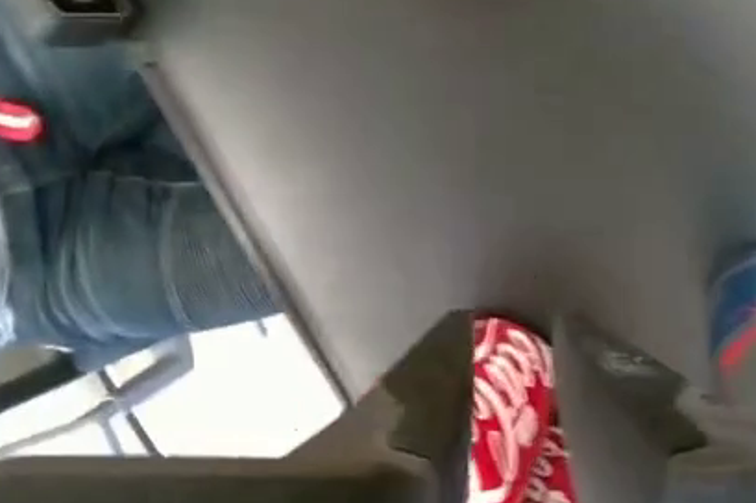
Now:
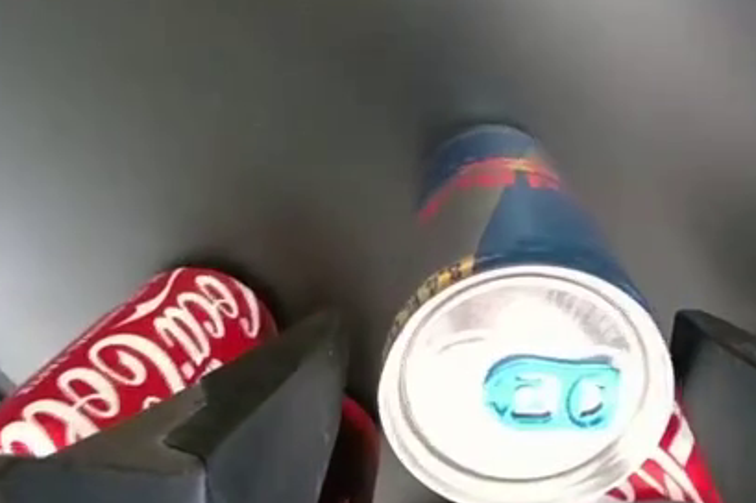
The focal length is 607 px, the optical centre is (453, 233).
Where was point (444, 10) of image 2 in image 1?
[750, 149]
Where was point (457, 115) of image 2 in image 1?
[747, 235]
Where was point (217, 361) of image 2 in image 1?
[529, 407]
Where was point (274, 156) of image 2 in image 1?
[582, 246]
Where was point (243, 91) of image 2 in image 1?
[566, 194]
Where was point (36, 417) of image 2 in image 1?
hidden
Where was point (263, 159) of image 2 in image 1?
[572, 247]
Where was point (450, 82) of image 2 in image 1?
[745, 207]
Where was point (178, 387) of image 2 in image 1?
[506, 423]
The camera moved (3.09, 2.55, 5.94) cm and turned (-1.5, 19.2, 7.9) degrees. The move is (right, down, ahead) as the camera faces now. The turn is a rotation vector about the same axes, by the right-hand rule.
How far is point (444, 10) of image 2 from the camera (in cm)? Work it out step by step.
In image 1: (750, 149)
Lens distortion: small
Corrected for the turn = (750, 149) rotated by (1.5, -19.2, -7.9) degrees = (514, 118)
Disparity in y = 118 - 10 = 108 px
Pixels from centre = 118 - 233 = -115 px
Depth = (focal length * move down - pixels from centre * move ahead) / disparity = (607 * 2.55 - (-115) * 5.94) / 108 = (1547.85 - (-683.1)) / 108 = 2230.95 / 108 = 20.7 cm
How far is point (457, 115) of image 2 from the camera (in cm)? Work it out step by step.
In image 1: (747, 235)
Lens distortion: small
Corrected for the turn = (747, 235) rotated by (1.5, -19.2, -7.9) degrees = (521, 196)
Disparity in y = 196 - 115 = 81 px
Pixels from centre = 196 - 233 = -37 px
Depth = (focal length * move down - pixels from centre * move ahead) / disparity = (607 * 2.55 - (-37) * 5.94) / 81 = (1547.85 - (-219.78)) / 81 = 1767.63 / 81 = 21.8 cm
